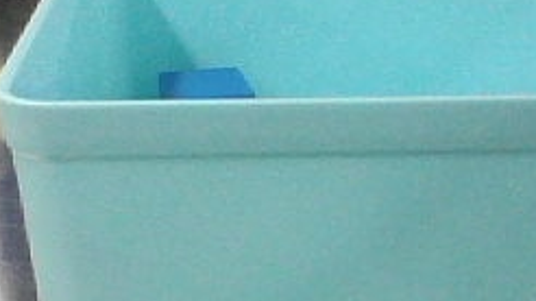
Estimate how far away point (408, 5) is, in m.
0.475
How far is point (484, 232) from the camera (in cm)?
26.6
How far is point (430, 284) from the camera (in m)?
0.272
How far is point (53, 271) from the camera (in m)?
0.269
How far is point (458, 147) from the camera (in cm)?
25.3
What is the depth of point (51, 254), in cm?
26.6
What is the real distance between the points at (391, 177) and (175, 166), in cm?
5.2
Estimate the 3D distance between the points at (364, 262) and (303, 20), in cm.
23.0
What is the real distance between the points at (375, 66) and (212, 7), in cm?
7.9
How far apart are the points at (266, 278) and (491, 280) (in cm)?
5.7
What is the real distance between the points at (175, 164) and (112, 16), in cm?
23.4
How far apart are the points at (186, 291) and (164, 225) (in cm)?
2.0
